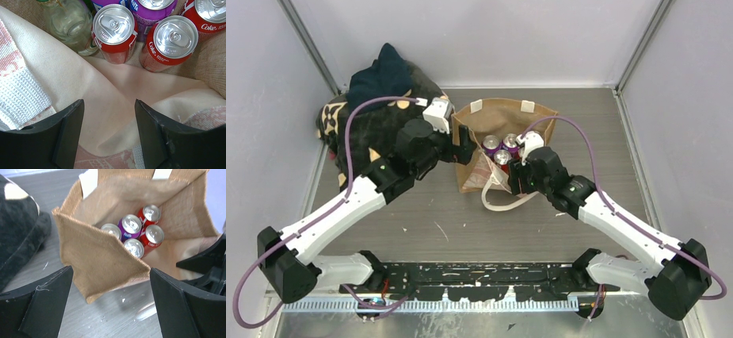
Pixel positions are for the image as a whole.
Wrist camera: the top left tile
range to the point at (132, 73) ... 27 cm
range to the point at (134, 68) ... 28 cm
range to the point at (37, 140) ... 6 cm
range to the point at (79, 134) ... 13 cm
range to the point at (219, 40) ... 19 cm
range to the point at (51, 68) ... 16 cm
